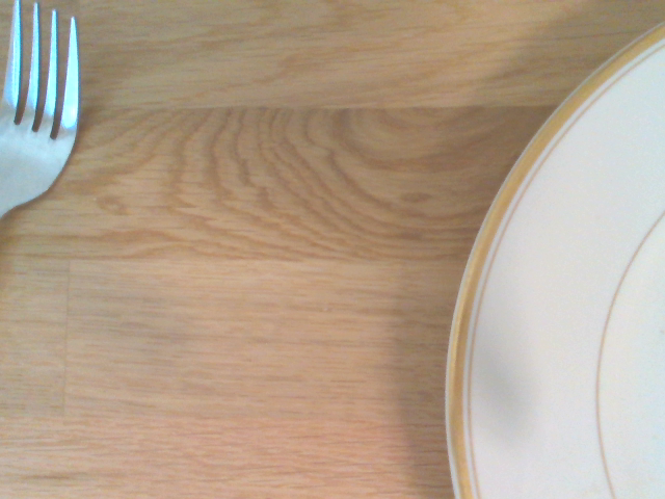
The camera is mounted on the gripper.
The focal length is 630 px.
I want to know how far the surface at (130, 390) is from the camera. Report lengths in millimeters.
about 202 mm
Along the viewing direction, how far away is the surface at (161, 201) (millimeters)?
about 207 mm
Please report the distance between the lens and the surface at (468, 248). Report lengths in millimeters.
about 203 mm
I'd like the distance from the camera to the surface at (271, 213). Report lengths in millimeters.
about 206 mm
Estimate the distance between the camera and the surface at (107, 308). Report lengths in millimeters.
about 204 mm
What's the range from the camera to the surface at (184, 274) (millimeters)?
about 205 mm
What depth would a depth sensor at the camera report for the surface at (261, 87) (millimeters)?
about 209 mm
